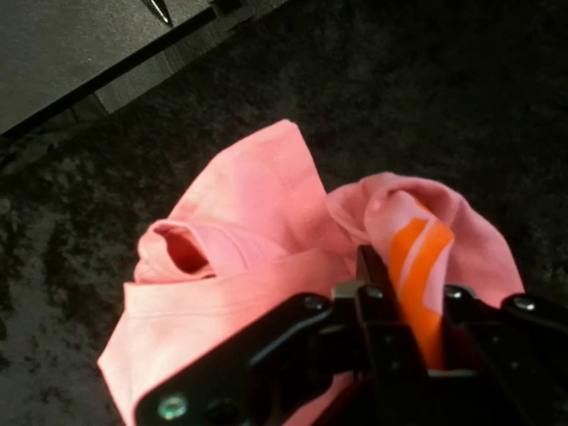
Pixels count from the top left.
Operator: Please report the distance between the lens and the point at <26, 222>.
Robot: ~0.230 m
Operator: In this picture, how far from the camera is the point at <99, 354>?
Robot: ~0.222 m
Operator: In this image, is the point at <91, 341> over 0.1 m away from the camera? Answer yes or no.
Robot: Yes
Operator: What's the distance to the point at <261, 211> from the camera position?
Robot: ~0.192 m
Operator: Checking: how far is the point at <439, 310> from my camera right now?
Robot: ~0.117 m
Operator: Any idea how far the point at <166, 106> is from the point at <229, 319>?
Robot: ~0.112 m
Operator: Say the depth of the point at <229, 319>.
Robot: ~0.173 m
